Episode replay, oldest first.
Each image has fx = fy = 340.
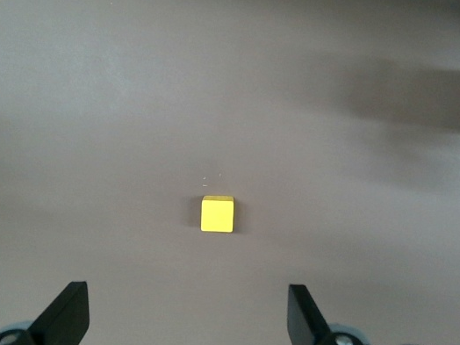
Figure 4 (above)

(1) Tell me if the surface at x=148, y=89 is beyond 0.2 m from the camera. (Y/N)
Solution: Y
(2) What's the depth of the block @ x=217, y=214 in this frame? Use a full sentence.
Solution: The estimated depth of the block @ x=217, y=214 from the camera is 0.532 m.
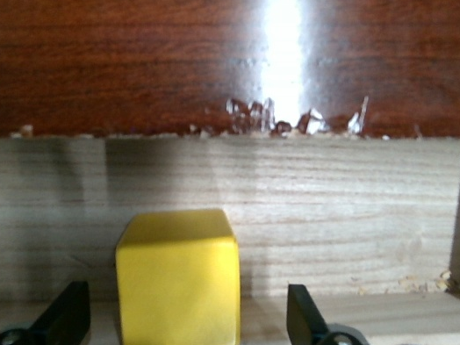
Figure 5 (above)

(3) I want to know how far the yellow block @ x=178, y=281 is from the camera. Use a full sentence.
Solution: The yellow block @ x=178, y=281 lies at roughly 0.135 m from the camera.
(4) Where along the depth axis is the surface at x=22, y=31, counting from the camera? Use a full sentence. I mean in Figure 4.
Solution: The distance from the camera to the surface at x=22, y=31 comes out to 0.552 m.
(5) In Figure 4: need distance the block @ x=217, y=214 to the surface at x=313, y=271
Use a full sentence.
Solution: Taking depth into account, the block @ x=217, y=214 and the surface at x=313, y=271 are 0.202 m apart.
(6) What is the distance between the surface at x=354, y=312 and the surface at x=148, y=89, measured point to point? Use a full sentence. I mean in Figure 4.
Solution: distance from the surface at x=354, y=312 to the surface at x=148, y=89 is roughly 0.519 m
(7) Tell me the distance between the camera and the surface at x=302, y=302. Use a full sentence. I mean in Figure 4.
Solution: From where the picture was taken, the surface at x=302, y=302 is about 0.131 m away.
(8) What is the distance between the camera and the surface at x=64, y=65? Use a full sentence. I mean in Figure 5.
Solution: The surface at x=64, y=65 sits 0.085 m from the camera.
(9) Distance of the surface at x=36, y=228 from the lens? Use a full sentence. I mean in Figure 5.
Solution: Along the camera's viewing axis, the surface at x=36, y=228 is 0.173 m out.
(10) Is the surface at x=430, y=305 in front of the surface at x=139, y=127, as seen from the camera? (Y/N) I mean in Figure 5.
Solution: N
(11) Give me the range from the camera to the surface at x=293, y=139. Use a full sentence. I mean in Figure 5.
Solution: The surface at x=293, y=139 is at a depth of 0.185 m.
